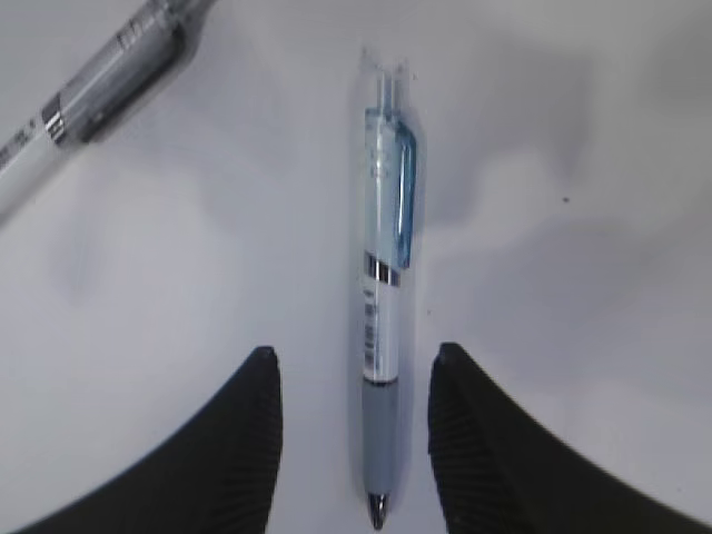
Is point <409, 517> farther from the camera than point <25, 86>? Answer yes or no.
Answer: Yes.
Estimate the distance between the camera and point <127, 393>. Report lengths in millimetres.
Answer: 185
Quick one: depth of the blue-clipped pen at <383, 289> in millimetres?
Answer: 174
Say whether point <246, 329> is located less than 120 mm from the camera that shot this. Answer yes or no.
Answer: No.
How far is point <409, 517> located from point <652, 128> in millimetres?
Answer: 154
What's the straight distance from the blue-clipped pen at <383, 289> over to point <127, 393> in millimetres?
Answer: 93
How far into the scene is point <652, 128>, counting from the camera in millimetres?
Answer: 170
Tell me if point <514, 391> is nearer to the camera than 400 mm. Answer yes or no.
Answer: Yes.
